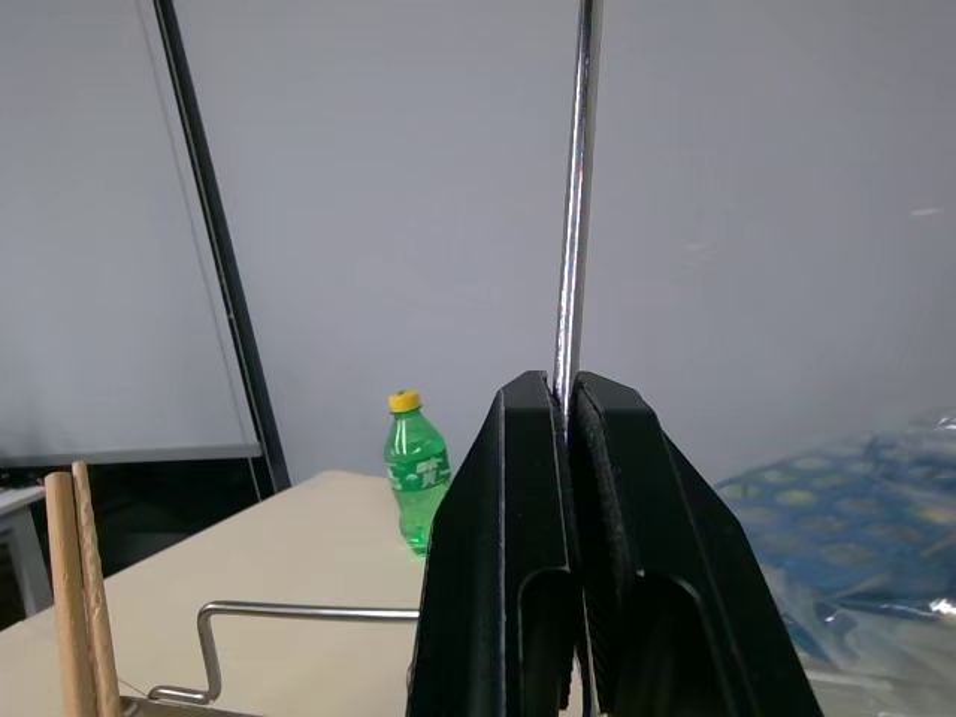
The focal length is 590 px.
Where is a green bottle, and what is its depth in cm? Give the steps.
Position in the image: (416, 456)
Edges: (390, 478), (448, 464)
Apparent size = sqrt((448 - 390)^2 + (478 - 464)^2) = 60 px
Real size ≈ 6.0 cm
Depth = focal length * real size / apparent size = 590 * 6.0 / 60 = 59.0 cm
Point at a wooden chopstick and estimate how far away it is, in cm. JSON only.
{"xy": [75, 653], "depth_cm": 19.4}
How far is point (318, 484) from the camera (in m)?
0.909
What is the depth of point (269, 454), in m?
1.056
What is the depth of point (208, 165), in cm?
94.2
